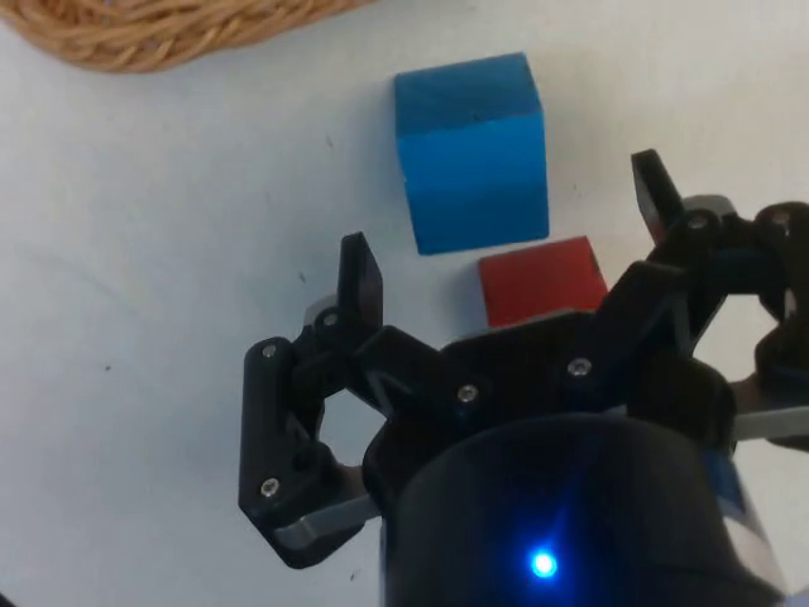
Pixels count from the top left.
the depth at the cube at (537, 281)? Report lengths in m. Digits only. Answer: 0.32
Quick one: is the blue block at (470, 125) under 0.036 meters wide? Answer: No
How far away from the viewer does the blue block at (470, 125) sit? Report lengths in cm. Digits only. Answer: 25
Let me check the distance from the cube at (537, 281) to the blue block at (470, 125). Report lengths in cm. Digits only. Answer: 10
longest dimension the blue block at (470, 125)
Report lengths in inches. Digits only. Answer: 3
